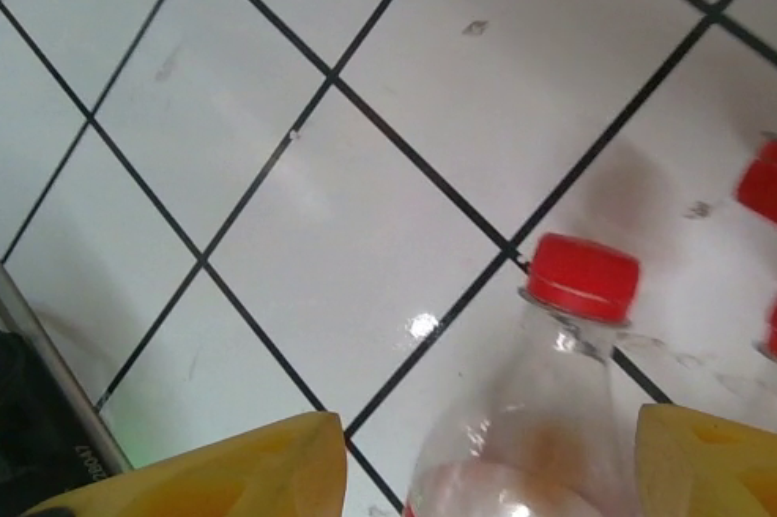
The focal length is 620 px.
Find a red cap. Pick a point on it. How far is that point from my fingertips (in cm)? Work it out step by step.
Where the fingertips would meet: at (487, 441), depth ~ 9.3 cm
Red cap: at (588, 279), depth ~ 16.2 cm
Forward = object depth - fingertip depth = 16.2 - 9.3 = 6.9 cm
Right of the fingertips ~ 2.8 cm
Down from the fingertips ~ -1.7 cm
Total distance = sqrt(forward**2 + right**2 + down**2) = sqrt(6.9**2 + 2.8**2 + (-1.7)**2) = 7.6 cm
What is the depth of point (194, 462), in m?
0.073
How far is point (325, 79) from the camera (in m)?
0.247
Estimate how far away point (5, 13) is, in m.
0.328
